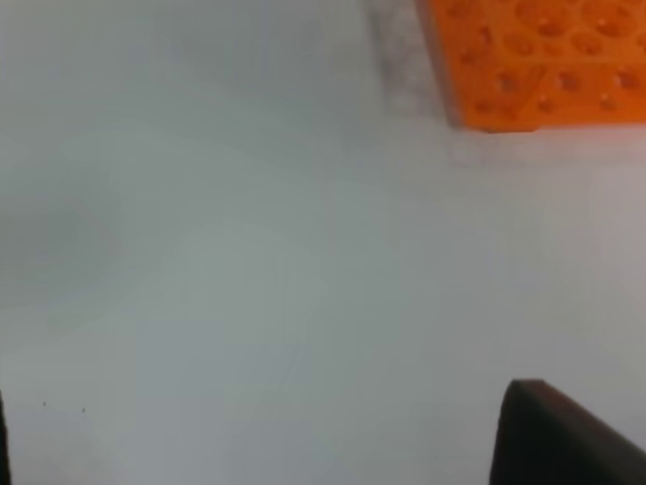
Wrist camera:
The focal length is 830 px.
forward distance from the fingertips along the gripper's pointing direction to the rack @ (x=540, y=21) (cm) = 32.5
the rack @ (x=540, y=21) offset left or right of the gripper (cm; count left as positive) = -15.2
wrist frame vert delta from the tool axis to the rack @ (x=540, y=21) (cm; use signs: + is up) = +1.1
